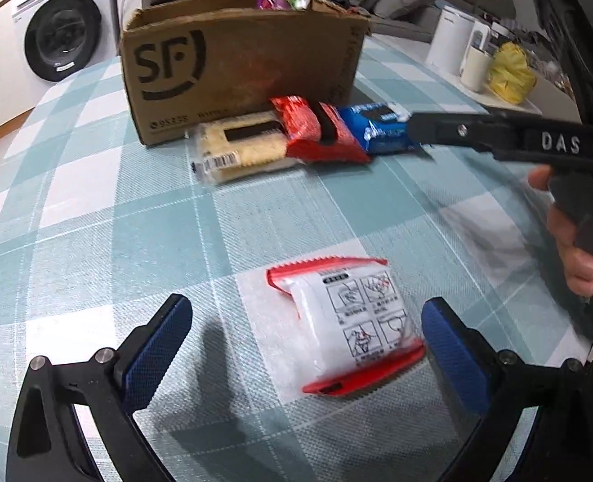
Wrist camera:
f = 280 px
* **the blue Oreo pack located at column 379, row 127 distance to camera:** 234 mm
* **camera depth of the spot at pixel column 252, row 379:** 137 mm
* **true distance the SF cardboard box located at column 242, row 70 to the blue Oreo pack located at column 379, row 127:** 139 mm
